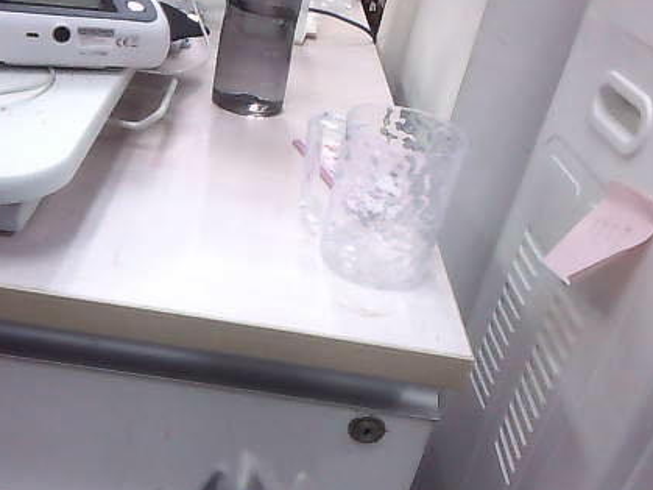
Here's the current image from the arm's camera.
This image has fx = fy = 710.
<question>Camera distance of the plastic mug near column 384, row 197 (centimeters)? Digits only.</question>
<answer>42.4</answer>
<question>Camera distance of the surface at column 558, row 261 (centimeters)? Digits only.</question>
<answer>50.6</answer>
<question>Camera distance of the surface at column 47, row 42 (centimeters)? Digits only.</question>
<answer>48.1</answer>
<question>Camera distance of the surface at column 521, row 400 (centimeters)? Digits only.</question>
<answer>60.5</answer>
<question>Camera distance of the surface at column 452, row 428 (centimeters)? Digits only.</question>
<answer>76.4</answer>
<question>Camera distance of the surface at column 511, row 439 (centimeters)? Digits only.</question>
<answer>61.7</answer>
